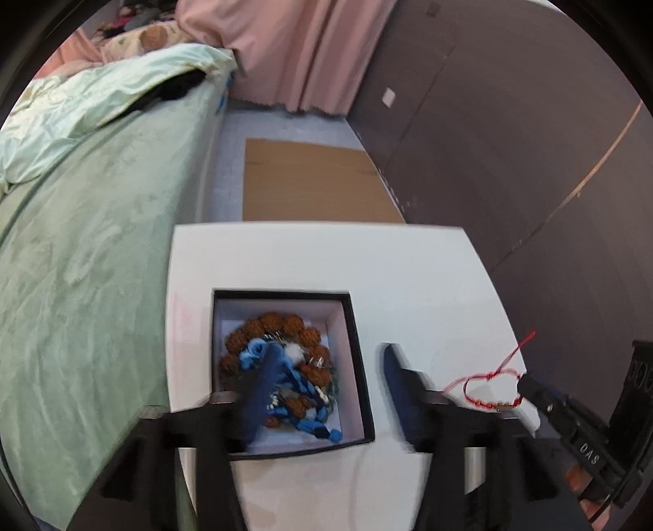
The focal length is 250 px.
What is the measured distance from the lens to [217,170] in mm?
942

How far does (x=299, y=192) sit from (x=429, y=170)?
1.808 ft

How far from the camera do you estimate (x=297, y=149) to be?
3.826 feet

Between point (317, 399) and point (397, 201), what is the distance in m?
1.124

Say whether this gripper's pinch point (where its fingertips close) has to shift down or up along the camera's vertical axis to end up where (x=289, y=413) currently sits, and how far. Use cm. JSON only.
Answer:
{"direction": "down", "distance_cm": 5.8}

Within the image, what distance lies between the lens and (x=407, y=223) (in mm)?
1078

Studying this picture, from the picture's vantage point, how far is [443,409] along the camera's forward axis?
0.235 feet

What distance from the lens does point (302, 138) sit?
1245 mm

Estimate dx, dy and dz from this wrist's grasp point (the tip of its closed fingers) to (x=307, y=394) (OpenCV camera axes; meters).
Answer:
(-0.015, 0.046, 0.040)

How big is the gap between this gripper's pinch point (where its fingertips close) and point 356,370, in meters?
0.059

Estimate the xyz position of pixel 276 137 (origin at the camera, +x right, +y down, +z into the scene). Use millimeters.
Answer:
(-280, -795, 1186)

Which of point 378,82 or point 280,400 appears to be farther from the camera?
point 378,82

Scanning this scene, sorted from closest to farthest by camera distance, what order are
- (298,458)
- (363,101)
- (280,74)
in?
(298,458) → (280,74) → (363,101)

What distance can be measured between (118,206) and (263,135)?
1173mm

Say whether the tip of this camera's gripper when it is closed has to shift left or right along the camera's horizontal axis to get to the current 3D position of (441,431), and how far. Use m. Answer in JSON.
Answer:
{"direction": "right", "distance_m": 0.035}

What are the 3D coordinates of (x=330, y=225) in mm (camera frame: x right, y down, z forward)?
(3, -74, 312)

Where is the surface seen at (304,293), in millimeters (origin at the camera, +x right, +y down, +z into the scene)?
(-18, 8, 193)

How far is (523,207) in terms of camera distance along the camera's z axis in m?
0.547

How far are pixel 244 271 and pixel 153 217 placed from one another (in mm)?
146

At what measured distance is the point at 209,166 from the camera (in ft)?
2.051

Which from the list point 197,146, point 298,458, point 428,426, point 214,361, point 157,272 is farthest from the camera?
point 197,146

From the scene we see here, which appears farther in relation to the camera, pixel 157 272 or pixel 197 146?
pixel 197 146

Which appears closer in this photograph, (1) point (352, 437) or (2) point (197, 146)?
(1) point (352, 437)

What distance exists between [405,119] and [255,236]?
3.660 feet

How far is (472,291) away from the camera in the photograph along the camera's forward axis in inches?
12.95

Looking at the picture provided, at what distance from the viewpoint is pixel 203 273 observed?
0.759 feet

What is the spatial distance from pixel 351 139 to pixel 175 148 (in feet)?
4.329
